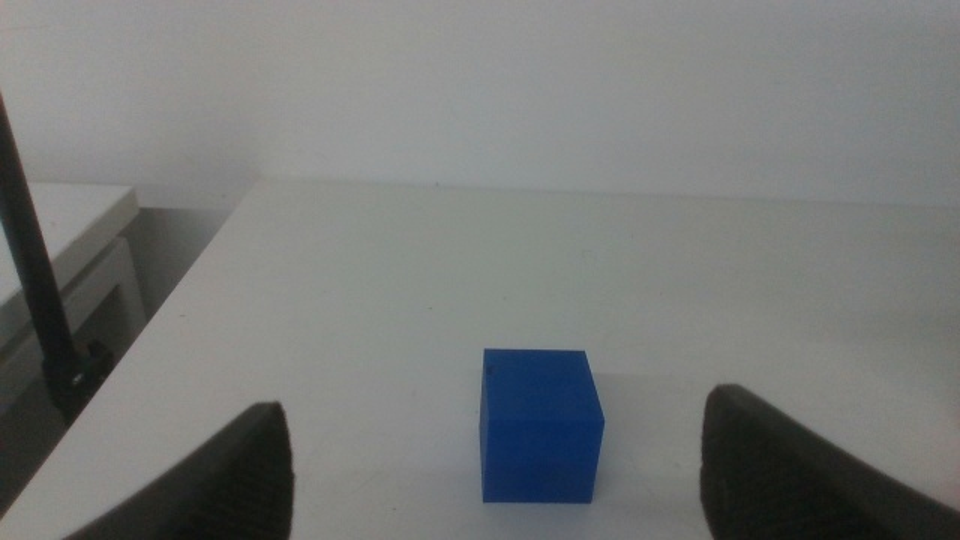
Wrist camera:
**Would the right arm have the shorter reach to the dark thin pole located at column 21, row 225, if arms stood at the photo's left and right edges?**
no

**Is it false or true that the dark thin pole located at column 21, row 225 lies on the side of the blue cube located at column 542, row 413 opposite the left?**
false

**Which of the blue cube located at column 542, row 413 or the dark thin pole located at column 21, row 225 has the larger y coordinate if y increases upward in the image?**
the dark thin pole

